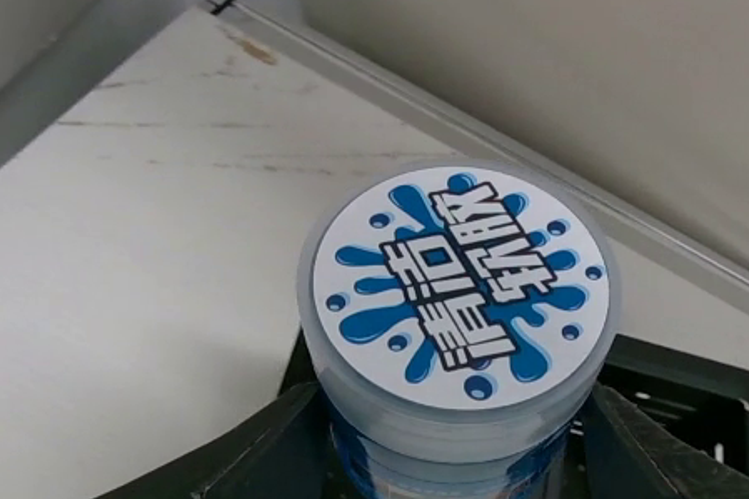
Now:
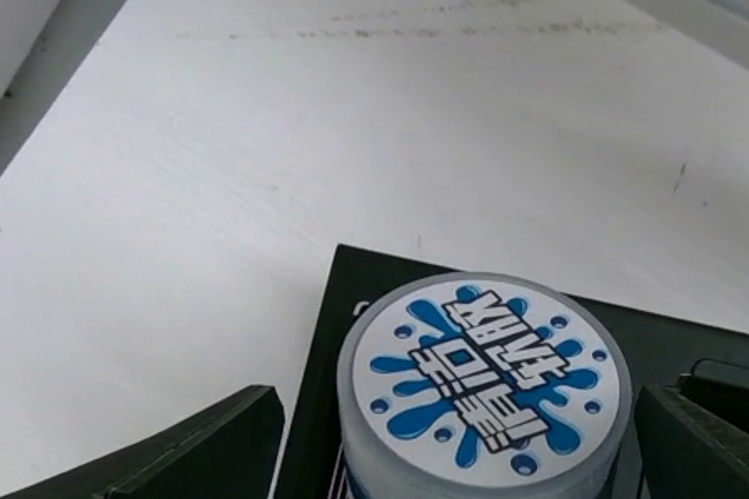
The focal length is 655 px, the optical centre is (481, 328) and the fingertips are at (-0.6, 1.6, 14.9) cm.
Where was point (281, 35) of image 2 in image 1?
[198, 164]
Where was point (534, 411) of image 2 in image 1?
[504, 328]
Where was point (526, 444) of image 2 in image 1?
[486, 365]
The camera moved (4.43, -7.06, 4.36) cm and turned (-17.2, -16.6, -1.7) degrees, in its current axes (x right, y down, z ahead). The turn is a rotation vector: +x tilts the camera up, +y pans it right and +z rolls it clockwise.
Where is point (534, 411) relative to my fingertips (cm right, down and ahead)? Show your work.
Same point in image 1: (504, 328)
Lens distortion: small
Without the rotation = (504, 328) rotated by (17.2, 16.6, 1.7) degrees = (712, 122)
Disparity in y = 122 - 411 = -289 px
Pixels from centre = 122 - 328 = -206 px
Depth = (focal length * move down - pixels from centre * move ahead) / disparity = (655 * (-7.06) - (-206) * 4.36) / (-289) = (-4624.3 - (-898.16)) / (-289) = -3726.14 / (-289) = 12.9 cm
Right of the camera = (x - centre x) * depth / focal length = (534 - 481) * 12.9 / 655 = 1.0 cm
Down from the camera = (y - centre y) * depth / focal length = (411 - 328) * 12.9 / 655 = 1.6 cm
Offset = (right, down, depth) - fingertips = (1.0, 1.6, 12.9) - (-0.6, 1.6, 14.9) = (1.6, 0.0, -2.0) cm
Would the fingertips close on that exact spot? maybe
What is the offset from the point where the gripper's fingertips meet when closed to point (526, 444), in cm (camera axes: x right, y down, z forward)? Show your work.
Same point in image 1: (486, 365)
Lens distortion: small
Without the rotation = (486, 365) rotated by (17.2, 16.6, 1.7) degrees = (688, 164)
Disparity in y = 164 - 444 = -280 px
Pixels from centre = 164 - 328 = -164 px
Depth = (focal length * move down - pixels from centre * move ahead) / disparity = (655 * (-7.06) - (-164) * 4.36) / (-280) = (-4624.3 - (-715.04)) / (-280) = -3909.26 / (-280) = 14.0 cm
Right of the camera = (x - centre x) * depth / focal length = (526 - 481) * 14.0 / 655 = 1.0 cm
Down from the camera = (y - centre y) * depth / focal length = (444 - 328) * 14.0 / 655 = 2.5 cm
Offset = (right, down, depth) - fingertips = (1.0, 2.5, 14.0) - (-0.6, 1.6, 14.9) = (1.6, 0.9, -0.9) cm
Would the fingertips close on that exact spot? yes
